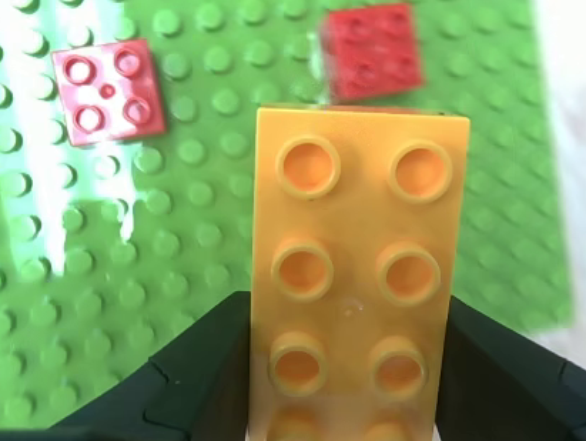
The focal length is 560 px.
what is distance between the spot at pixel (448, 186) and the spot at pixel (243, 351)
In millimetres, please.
40
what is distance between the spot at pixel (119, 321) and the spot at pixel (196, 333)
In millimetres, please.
145
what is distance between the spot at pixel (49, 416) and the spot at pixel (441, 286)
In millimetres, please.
180
